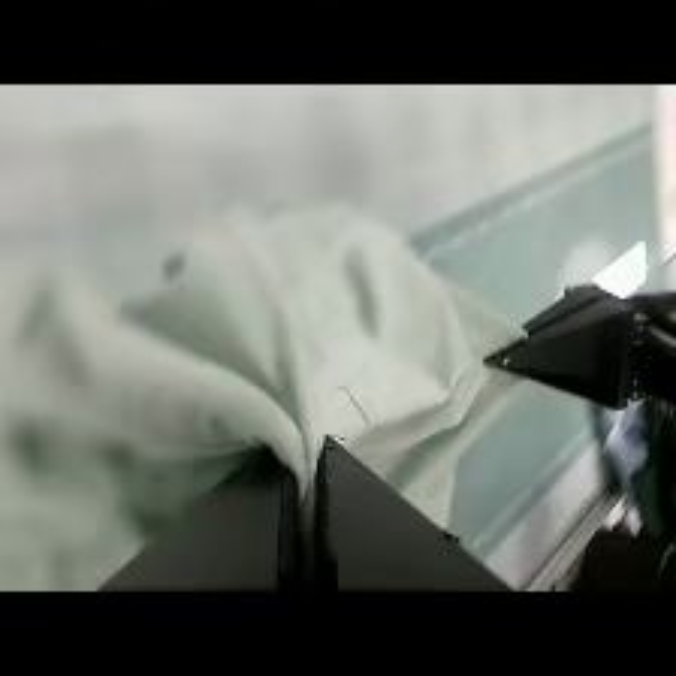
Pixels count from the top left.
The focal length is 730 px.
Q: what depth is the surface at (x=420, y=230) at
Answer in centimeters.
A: 51.8 cm.
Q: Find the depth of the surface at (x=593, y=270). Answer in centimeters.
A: 70.7 cm.
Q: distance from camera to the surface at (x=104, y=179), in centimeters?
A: 34.8 cm.
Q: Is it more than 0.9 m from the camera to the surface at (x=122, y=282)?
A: No.
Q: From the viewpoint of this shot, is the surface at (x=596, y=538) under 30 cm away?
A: No.
